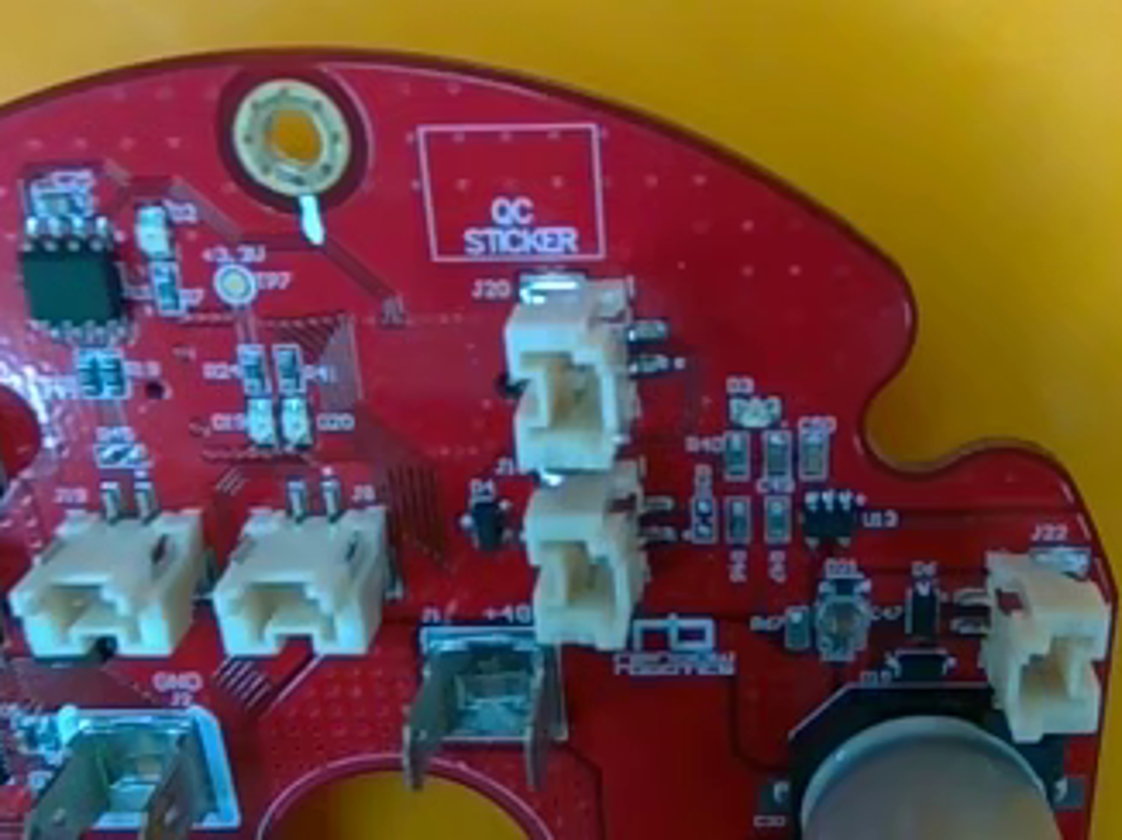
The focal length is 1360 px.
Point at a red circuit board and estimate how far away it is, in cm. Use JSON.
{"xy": [404, 297], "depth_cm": 7.5}
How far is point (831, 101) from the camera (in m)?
0.084
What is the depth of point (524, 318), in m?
0.073
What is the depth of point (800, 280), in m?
0.075
